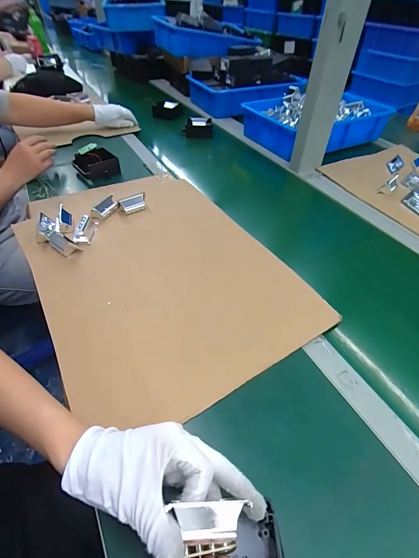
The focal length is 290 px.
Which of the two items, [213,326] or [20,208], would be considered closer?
[213,326]

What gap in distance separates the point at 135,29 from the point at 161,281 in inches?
61.25

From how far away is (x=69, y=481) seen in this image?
24.3 centimetres

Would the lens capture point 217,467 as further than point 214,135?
No

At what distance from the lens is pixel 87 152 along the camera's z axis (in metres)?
0.77

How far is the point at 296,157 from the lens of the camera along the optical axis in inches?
29.71

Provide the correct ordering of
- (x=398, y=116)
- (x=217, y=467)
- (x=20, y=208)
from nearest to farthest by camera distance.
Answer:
(x=217, y=467) < (x=20, y=208) < (x=398, y=116)

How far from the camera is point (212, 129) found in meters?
0.96

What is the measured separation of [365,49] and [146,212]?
1122mm

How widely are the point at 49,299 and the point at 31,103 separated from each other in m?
0.71

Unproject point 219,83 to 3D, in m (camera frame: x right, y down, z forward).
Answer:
(0.036, -0.742, 1.092)

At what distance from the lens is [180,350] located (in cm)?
60.6

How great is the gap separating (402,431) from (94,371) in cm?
52.0

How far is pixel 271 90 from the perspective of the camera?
0.99 metres

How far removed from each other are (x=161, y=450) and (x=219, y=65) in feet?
4.17

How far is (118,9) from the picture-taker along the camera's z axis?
138.1 centimetres

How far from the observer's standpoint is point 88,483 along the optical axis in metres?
0.24

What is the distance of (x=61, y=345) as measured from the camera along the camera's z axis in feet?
1.83

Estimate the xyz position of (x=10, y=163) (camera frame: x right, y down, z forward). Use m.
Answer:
(-0.486, -0.282, 0.703)

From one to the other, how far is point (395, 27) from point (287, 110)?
0.53 metres

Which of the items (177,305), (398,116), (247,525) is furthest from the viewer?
(398,116)

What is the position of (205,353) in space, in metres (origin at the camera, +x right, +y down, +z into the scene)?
(-0.008, 0.157, 0.608)

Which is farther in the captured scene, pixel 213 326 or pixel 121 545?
pixel 213 326
